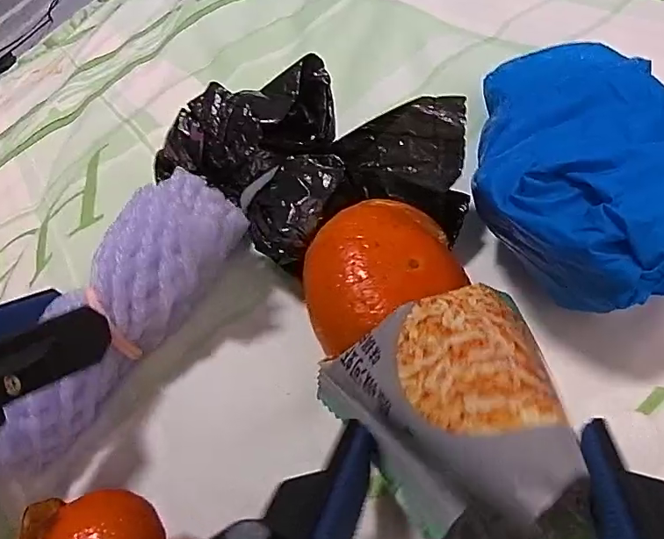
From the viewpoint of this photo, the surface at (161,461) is 160 mm away.
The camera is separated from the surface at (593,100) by 146 mm.
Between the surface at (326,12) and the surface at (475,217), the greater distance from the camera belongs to the surface at (326,12).
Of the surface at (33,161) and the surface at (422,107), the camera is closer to the surface at (422,107).
